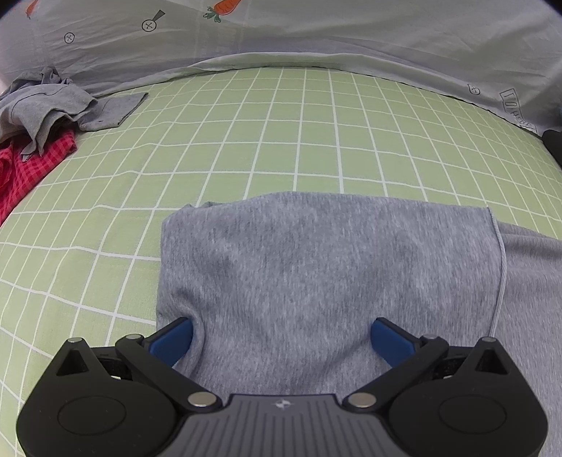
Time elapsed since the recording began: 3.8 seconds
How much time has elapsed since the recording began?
The time elapsed since the recording began is 3.8 seconds.

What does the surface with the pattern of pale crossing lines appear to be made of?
The surface appears to be made of woven fabric.

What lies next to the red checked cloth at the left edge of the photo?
A crumpled grey cloth lies next to the red checked cloth.

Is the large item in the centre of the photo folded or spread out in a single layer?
The large item in the centre appears to be folded.

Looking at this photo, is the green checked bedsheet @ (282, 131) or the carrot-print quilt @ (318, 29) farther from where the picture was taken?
the carrot-print quilt

